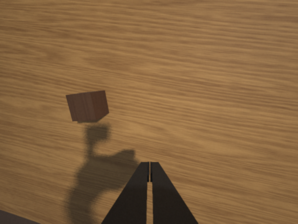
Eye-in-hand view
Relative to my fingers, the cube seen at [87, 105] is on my left.
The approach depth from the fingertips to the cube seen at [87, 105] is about 5.2cm.
